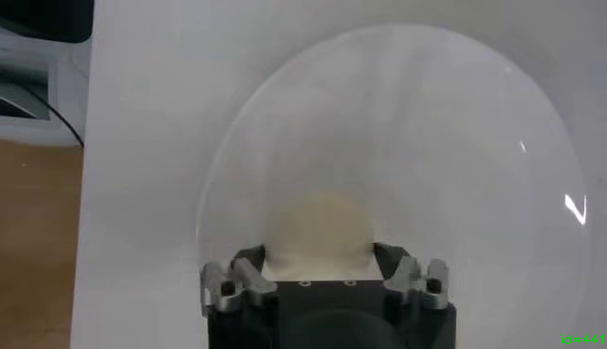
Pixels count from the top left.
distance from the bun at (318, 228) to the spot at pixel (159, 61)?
About 6.8 in
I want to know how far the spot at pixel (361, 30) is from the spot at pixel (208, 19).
About 4.6 in
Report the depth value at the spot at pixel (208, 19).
About 9.0 in
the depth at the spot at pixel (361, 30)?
About 9.6 in
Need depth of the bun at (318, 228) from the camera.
About 10.1 in
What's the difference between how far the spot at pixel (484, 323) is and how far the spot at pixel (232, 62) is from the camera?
About 1.4 in
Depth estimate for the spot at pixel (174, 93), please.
About 8.9 in
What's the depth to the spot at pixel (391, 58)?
About 8.9 in
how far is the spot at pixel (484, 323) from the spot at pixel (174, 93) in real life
About 12.4 in
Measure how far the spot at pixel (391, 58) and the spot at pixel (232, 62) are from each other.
About 4.6 in
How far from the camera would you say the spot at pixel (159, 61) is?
About 8.8 in
